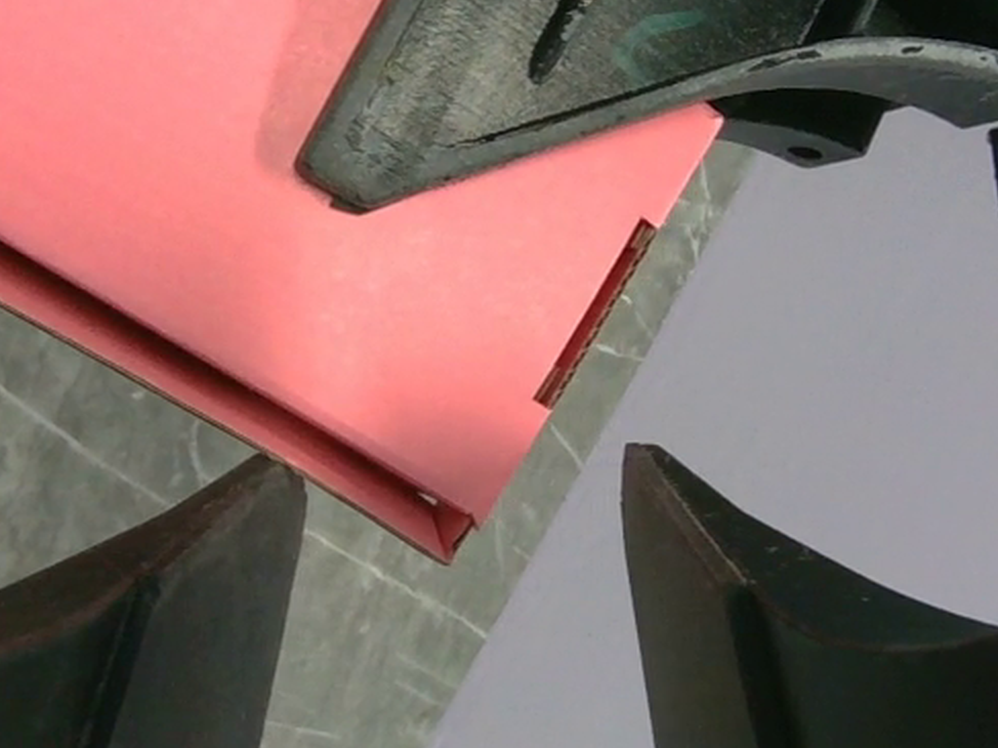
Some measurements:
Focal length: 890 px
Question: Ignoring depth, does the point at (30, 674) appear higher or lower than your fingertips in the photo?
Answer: lower

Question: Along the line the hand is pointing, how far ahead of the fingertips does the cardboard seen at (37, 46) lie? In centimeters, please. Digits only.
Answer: 2.6

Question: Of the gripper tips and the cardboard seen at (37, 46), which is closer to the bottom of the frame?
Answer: the gripper tips

